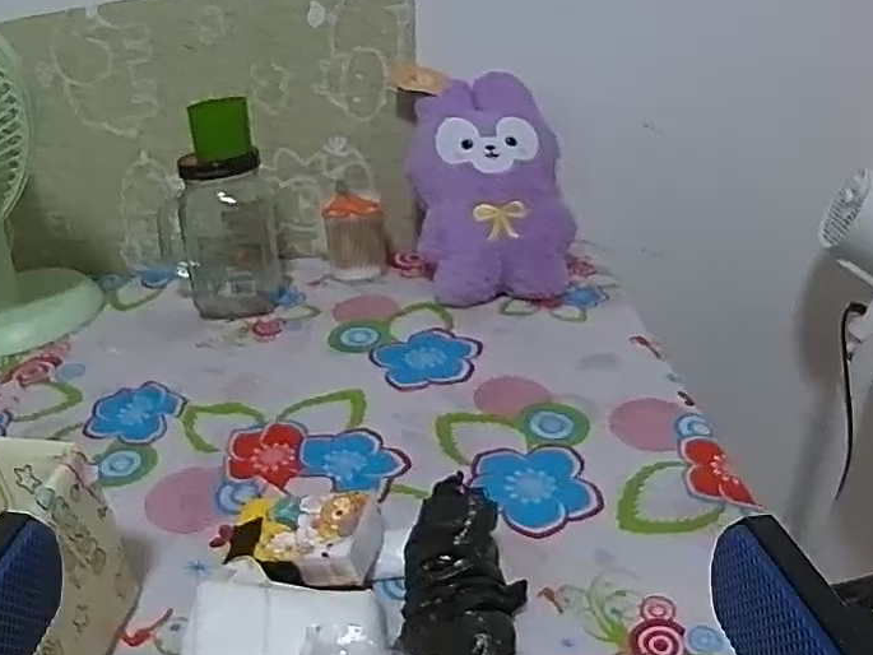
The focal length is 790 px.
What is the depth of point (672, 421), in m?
0.480
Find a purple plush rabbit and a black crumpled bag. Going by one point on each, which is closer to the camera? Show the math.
Purple plush rabbit: at (495, 190), depth: about 65.5 cm
Black crumpled bag: at (456, 572), depth: about 33.3 cm
Comparison: 33.3 < 65.5
Closer to the camera: black crumpled bag
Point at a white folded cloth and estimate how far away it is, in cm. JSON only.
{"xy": [265, 636], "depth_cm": 30.7}
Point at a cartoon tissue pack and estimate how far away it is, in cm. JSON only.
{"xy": [316, 534], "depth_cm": 36.7}
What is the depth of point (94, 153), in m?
0.761
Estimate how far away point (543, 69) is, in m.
0.734
